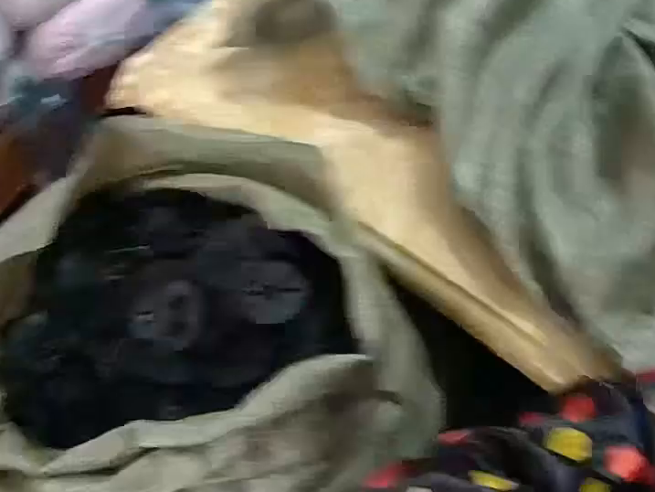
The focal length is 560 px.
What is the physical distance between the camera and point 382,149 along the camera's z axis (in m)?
0.548

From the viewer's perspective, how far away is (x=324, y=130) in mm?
591

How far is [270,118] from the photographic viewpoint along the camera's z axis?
2.061 feet

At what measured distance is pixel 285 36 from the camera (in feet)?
2.078

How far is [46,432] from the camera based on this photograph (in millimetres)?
437

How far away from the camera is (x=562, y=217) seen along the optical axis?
16.12 inches

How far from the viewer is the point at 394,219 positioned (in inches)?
19.79

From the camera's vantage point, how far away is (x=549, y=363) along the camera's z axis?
1.250ft

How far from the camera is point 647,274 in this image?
343 millimetres
